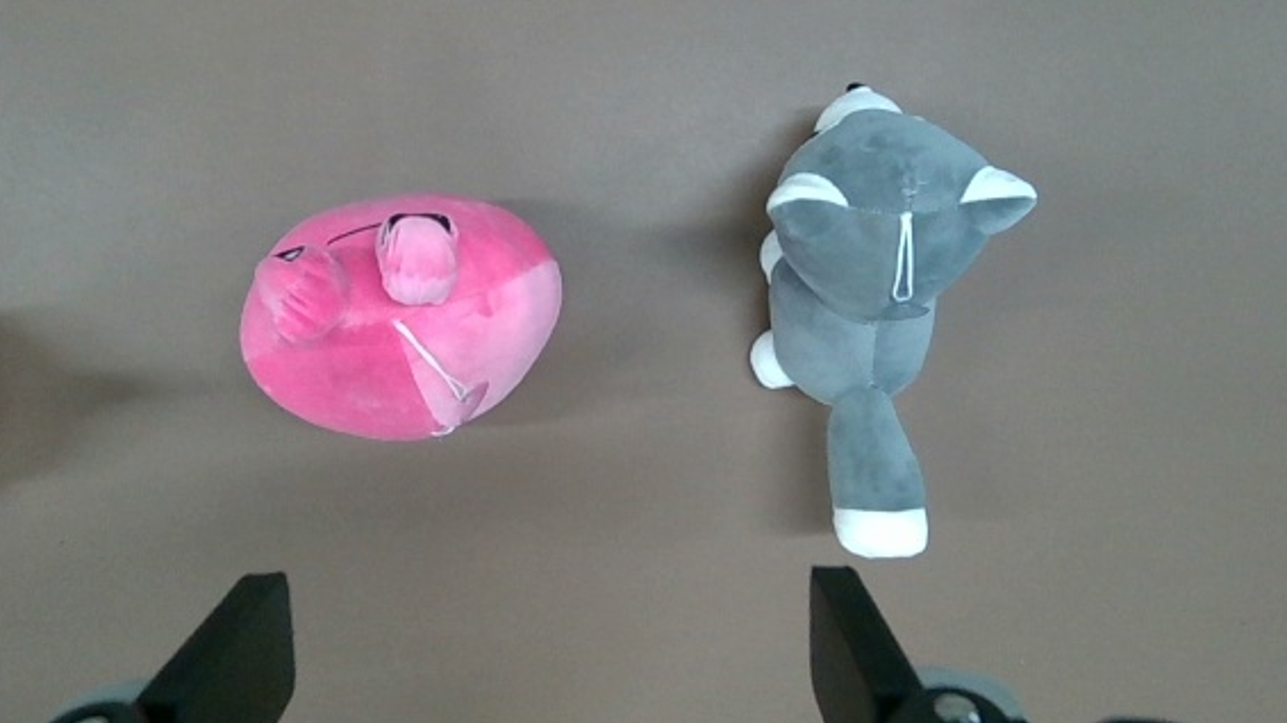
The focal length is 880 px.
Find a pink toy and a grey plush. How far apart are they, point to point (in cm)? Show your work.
Pink toy: at (405, 319), depth ≈ 45.7 cm
Grey plush: at (872, 296), depth ≈ 47.6 cm
Difference across the image ≈ 24.8 cm
Depth difference = 47.6 - 45.7 = 1.9 cm
Total distance = sqrt(difference across the image^2 + depth difference^2) = sqrt(24.8^2 + 1.9^2) = 24.9 cm
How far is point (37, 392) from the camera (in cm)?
61.1
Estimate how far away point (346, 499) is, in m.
0.615
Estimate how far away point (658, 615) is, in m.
0.619
